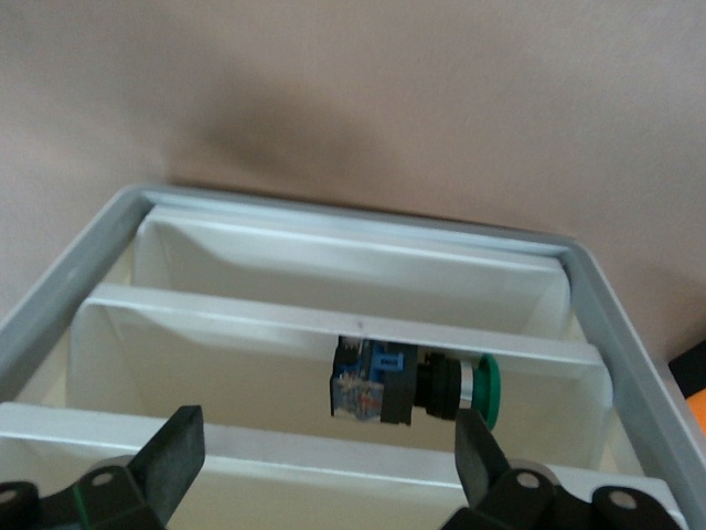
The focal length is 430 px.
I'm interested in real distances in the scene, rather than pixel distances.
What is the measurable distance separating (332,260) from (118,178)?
0.146 m

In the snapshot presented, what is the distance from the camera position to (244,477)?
0.525 feet

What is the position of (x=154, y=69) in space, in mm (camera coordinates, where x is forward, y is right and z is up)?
(223, -106, 105)

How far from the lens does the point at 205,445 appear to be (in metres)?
0.152

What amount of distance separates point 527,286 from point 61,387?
252mm

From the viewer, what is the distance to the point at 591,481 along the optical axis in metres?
0.156

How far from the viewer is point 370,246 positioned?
0.830ft

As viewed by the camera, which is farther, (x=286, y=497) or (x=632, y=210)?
(x=632, y=210)

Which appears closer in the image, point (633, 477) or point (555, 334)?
point (633, 477)

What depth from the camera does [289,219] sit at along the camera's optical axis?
0.255 m

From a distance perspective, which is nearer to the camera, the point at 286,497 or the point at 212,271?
the point at 286,497

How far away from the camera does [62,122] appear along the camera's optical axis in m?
0.248

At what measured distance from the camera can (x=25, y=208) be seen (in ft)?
0.967

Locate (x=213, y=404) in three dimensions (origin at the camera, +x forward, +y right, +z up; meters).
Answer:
(0.243, -0.082, -0.077)

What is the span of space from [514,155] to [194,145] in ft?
0.599

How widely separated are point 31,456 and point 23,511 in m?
0.077

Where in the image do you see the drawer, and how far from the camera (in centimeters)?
[331,485], 15.7 centimeters

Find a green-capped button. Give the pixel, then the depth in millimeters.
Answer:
(426, 384), 197 millimeters

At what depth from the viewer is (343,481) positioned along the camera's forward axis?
0.155 metres
